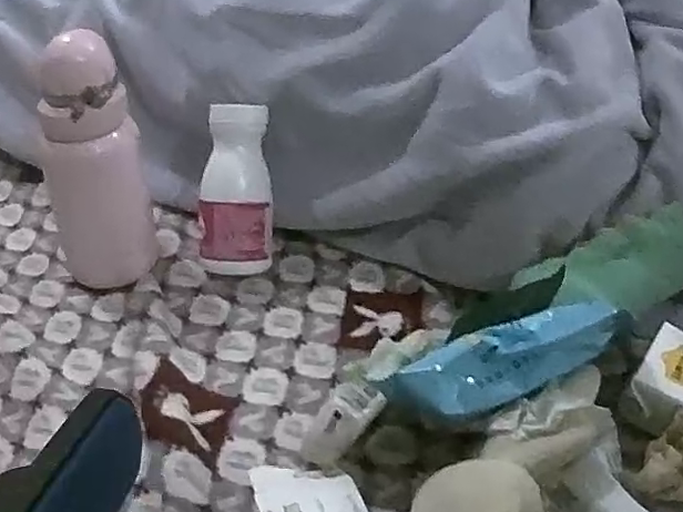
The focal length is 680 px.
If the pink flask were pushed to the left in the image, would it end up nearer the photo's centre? no
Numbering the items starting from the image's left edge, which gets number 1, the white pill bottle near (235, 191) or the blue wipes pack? the white pill bottle
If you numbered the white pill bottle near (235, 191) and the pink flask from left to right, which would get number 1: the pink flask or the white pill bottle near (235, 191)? the pink flask
